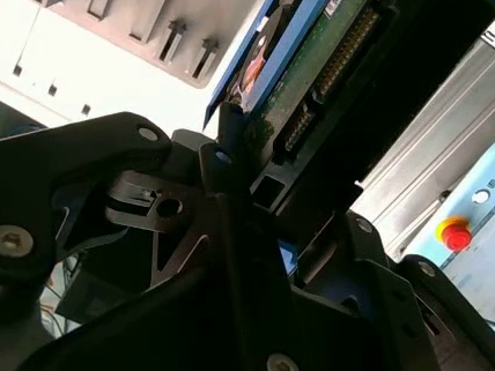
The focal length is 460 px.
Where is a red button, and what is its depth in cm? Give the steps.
Location: (456, 235)
Edge pixels: (446, 226), (466, 247)
Apparent span = sqrt((466 - 446)**2 + (247 - 226)**2) = 29 px
Actual span ~ 3.1 cm
Distance = focal length * actual span / apparent span = 460 * 3.1 / 29 = 49.2 cm
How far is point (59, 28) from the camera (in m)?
0.456
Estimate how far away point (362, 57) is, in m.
0.109
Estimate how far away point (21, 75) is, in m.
0.483
